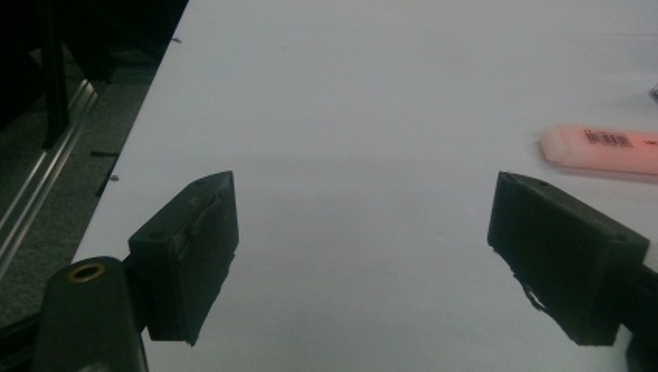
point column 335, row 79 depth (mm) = 224
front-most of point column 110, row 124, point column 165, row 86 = point column 165, row 86
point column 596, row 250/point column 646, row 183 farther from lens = point column 646, row 183
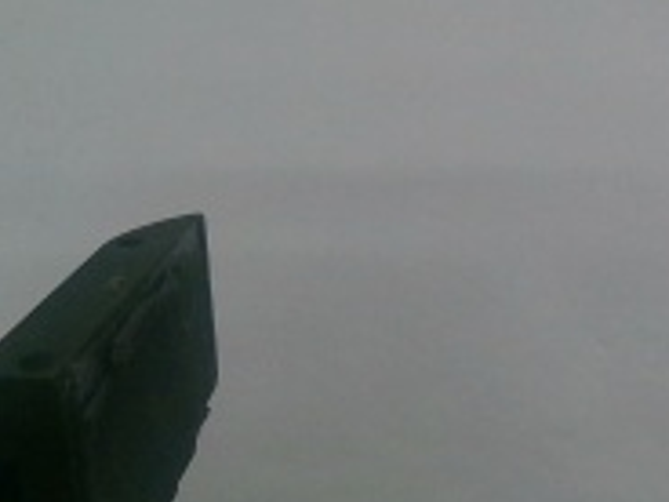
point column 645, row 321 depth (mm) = 152
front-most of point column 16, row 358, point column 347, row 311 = point column 16, row 358
